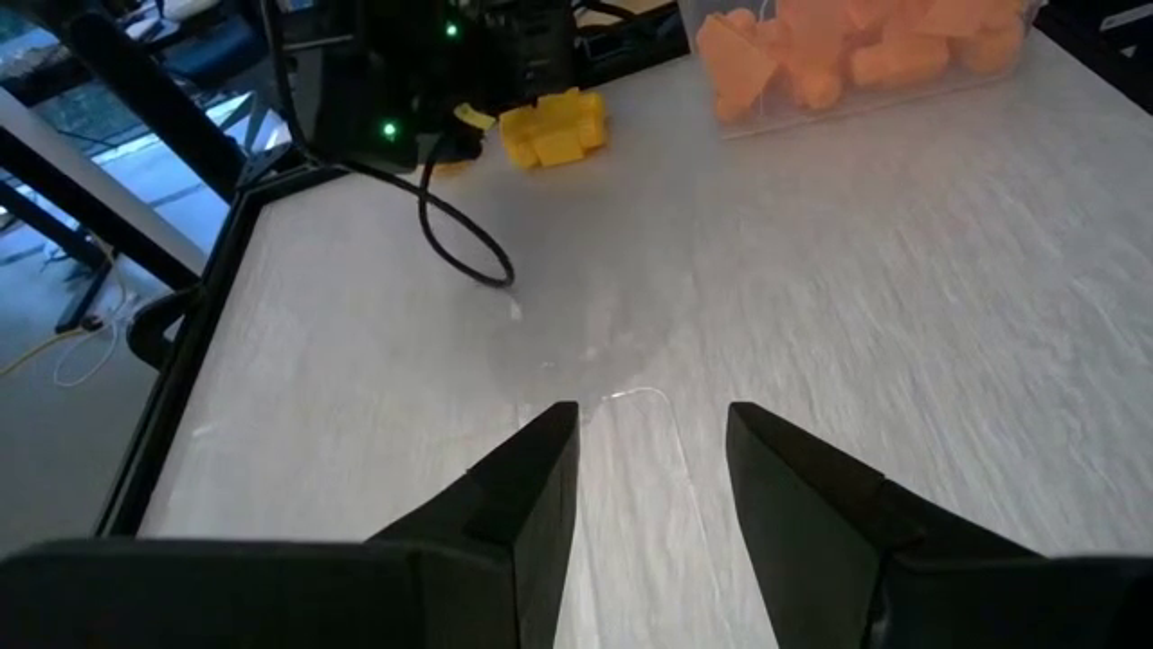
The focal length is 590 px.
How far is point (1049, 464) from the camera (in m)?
0.262
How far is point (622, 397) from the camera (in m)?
0.353
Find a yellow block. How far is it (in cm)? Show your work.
Pixel: (553, 128)
Opposite edges: (503, 143), (604, 116)
Size in the image = sqrt((604 - 503)^2 + (143 - 116)^2) = 105 px
Actual size: about 8.9 cm
Depth = focal length * actual size / size in the image = 590 * 8.9 / 105 = 50.0 cm
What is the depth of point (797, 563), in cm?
7.6
